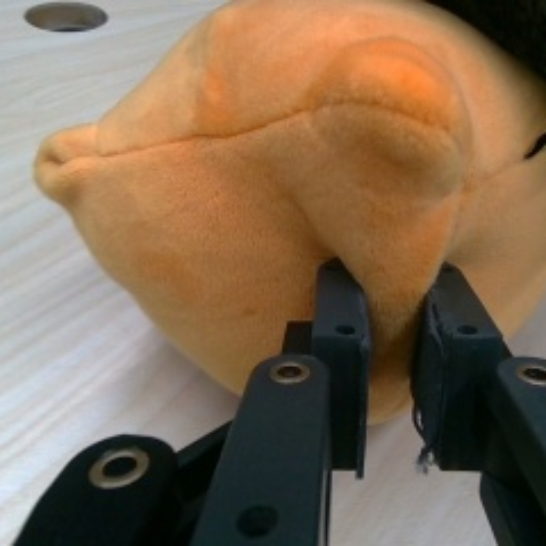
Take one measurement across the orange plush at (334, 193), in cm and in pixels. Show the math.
True size: about 10.6 cm
Edge pixels: (160, 327), (511, 59)
Size in the image = sqrt((511 - 160)^2 + (327 - 59)^2) = 442 px
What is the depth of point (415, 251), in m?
0.091
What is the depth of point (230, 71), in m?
0.106
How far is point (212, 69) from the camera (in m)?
0.104
